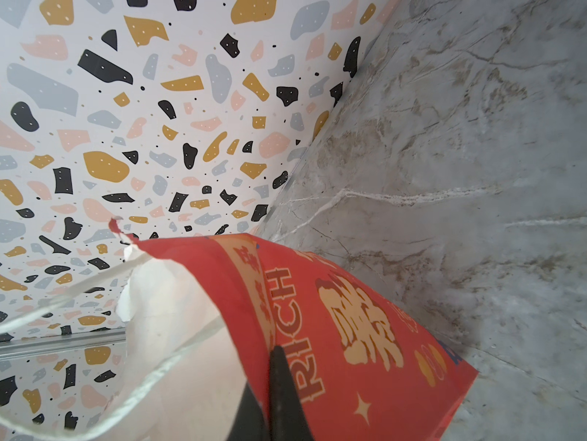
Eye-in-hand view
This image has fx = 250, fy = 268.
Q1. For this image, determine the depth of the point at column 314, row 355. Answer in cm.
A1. About 10.2 cm from the camera.

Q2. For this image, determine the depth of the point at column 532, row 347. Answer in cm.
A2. About 23.4 cm from the camera.

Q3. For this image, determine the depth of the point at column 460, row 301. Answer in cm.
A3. About 27.6 cm from the camera.

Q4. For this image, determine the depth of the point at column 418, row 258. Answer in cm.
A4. About 31.1 cm from the camera.

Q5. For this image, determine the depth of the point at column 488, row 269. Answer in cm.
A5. About 26.0 cm from the camera.

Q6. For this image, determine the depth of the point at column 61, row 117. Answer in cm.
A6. About 31.2 cm from the camera.

